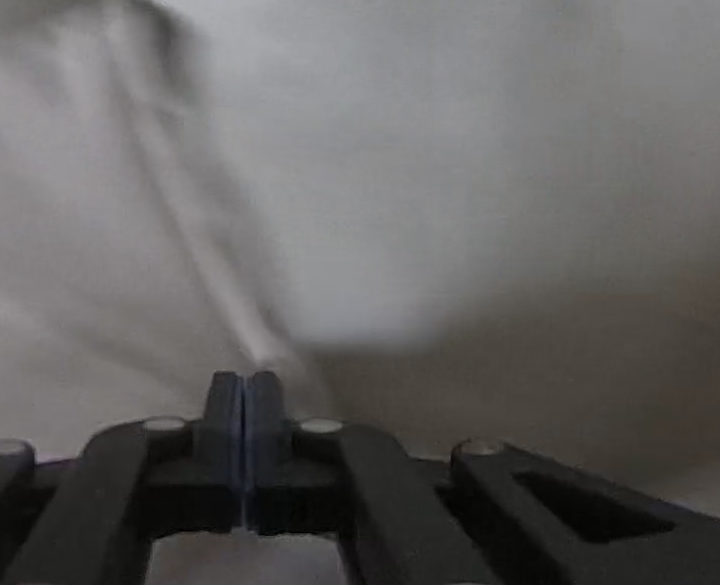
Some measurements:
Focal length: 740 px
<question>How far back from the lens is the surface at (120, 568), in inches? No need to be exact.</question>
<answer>3 inches.</answer>
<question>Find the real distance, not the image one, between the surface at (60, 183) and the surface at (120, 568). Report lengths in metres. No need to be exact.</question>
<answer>0.12 metres.</answer>
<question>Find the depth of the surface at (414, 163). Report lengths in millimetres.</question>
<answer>138 millimetres.</answer>
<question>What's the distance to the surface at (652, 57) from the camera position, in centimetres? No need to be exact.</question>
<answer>12 centimetres.</answer>
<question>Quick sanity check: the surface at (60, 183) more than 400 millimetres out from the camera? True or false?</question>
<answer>False.</answer>
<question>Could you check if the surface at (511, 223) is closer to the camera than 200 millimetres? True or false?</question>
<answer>True.</answer>
